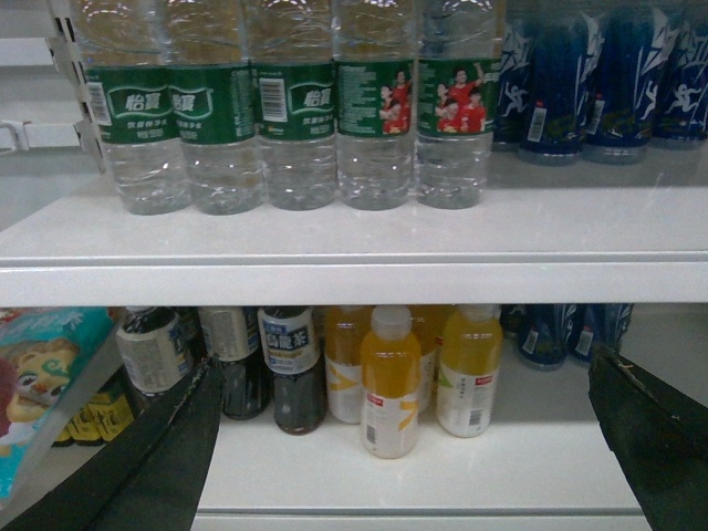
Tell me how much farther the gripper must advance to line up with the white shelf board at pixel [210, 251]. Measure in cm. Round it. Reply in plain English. The forward distance from the fingertips along the gripper's pointing direction to the white shelf board at pixel [210, 251] is 21 cm.
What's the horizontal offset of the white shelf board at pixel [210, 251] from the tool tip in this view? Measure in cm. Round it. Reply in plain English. The side-to-side move that centers the gripper on the white shelf board at pixel [210, 251] is 12 cm left.
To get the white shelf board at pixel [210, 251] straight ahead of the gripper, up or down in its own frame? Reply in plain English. In the gripper's frame, the vertical direction toward the white shelf board at pixel [210, 251] is down.
